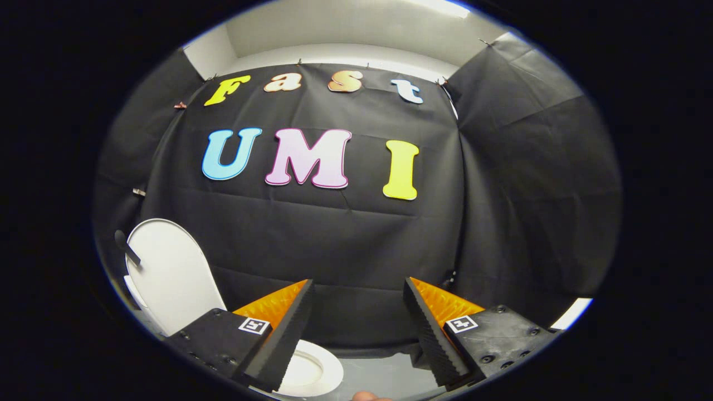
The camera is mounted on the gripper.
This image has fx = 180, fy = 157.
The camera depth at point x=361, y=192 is 0.745 m.
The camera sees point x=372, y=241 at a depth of 0.716 m.
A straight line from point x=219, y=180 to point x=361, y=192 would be 0.667 m long.
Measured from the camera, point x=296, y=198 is 0.697 m away.
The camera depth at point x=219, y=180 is 0.649 m.
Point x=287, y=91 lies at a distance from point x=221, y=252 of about 1.028 m.
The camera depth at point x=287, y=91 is 0.776 m.
